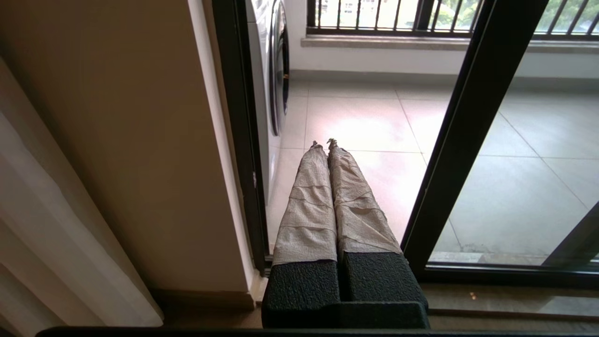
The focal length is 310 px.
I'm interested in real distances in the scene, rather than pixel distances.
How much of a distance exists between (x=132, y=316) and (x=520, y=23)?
3.603 feet

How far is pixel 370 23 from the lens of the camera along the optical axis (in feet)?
8.030

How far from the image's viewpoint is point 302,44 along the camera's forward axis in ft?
7.834

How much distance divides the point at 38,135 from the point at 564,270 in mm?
1476

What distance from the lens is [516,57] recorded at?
52.5 cm

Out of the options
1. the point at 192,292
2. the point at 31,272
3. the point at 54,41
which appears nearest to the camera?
the point at 54,41

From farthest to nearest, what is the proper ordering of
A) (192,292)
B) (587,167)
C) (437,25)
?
(437,25) → (587,167) → (192,292)

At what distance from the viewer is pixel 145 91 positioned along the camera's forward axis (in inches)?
20.18

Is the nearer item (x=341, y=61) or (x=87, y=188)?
(x=87, y=188)

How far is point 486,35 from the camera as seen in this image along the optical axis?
51.4cm

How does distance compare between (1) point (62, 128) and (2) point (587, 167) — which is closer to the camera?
(1) point (62, 128)

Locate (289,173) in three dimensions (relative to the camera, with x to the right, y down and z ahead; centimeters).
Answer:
(-5.4, 0.7, 166.3)

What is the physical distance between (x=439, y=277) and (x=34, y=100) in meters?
1.209

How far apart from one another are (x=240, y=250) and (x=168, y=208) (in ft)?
0.724

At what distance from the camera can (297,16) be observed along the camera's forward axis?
228.8 centimetres

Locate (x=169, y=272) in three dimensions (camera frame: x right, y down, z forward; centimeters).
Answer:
(-40.0, 30.9, 93.3)

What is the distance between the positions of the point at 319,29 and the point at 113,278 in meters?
2.315

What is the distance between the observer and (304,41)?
93.12 inches

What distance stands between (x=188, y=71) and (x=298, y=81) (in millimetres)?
2068

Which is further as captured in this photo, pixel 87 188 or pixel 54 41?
pixel 87 188

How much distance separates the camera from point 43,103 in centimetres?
54.9

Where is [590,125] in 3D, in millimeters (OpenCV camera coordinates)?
(1917, -308, 1978)

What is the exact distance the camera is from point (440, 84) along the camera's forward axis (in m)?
2.415
